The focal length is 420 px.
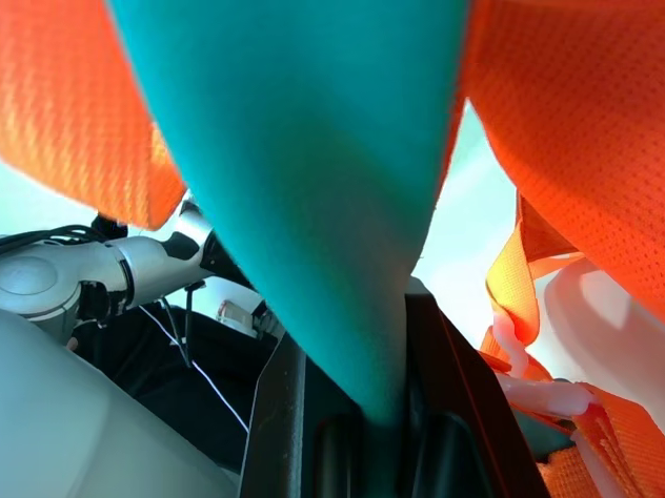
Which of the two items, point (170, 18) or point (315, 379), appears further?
point (315, 379)

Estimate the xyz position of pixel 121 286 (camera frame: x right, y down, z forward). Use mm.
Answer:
(-171, 30, 333)

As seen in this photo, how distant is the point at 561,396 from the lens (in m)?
0.109

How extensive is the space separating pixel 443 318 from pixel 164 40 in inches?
2.35

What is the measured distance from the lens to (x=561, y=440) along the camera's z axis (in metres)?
0.107

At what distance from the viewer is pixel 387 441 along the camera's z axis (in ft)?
0.217

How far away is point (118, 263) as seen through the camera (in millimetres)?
335

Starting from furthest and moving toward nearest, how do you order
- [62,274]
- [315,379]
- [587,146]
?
[62,274] > [587,146] > [315,379]

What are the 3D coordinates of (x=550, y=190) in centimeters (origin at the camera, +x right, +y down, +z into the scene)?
(5.1, -1.4, 9.7)

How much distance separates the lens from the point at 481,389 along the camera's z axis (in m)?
0.062

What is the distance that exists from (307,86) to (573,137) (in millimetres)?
66

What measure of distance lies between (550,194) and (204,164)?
0.082 metres

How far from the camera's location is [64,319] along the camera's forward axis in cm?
28.4

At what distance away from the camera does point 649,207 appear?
0.261 ft

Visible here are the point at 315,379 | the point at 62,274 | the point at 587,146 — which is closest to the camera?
the point at 315,379

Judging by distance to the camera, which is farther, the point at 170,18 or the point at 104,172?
the point at 104,172

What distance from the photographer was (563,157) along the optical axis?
9.1 cm

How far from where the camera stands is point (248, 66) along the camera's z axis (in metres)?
0.048

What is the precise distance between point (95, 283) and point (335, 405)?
0.311m

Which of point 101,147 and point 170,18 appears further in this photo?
point 101,147

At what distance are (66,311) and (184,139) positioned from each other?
295 millimetres

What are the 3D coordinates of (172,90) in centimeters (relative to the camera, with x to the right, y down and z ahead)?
(-1.8, -1.7, 4.5)
